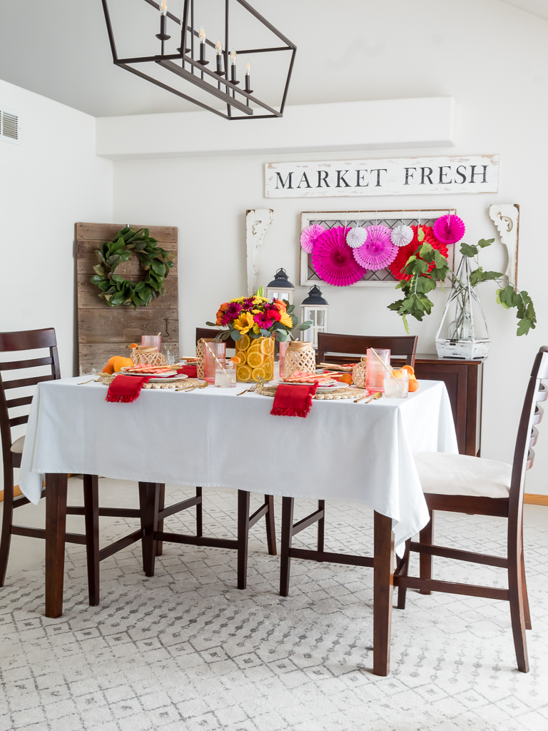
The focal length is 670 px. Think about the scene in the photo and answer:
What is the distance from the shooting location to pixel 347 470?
6.97 ft

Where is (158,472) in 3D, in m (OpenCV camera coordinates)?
(-0.41, 0.38, 2.38)

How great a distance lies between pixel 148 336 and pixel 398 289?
2147 mm

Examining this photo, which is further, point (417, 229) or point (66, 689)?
point (417, 229)

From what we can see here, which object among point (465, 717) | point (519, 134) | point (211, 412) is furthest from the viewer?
point (519, 134)

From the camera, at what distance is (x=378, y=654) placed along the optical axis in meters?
2.13

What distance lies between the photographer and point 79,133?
180 inches

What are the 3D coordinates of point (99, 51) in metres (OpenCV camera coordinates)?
(-1.26, -2.27, 4.83)

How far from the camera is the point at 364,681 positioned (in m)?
2.11

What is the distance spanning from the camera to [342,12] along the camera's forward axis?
4363mm

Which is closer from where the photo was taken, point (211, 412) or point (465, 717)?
point (465, 717)

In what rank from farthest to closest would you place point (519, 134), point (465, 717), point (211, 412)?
point (519, 134)
point (211, 412)
point (465, 717)

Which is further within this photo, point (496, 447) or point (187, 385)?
point (496, 447)

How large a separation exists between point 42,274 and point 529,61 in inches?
130

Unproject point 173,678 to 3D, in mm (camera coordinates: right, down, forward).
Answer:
(-319, 995, 2119)

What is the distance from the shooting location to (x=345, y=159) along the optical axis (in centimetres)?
442

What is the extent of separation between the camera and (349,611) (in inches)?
103

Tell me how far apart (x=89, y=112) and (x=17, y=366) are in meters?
2.81

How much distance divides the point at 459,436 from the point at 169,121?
2844 millimetres

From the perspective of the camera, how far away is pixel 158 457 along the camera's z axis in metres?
2.37

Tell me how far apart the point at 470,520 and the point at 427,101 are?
253 centimetres

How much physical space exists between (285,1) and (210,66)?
0.69m

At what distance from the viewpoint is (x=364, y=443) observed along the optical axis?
2.09 m
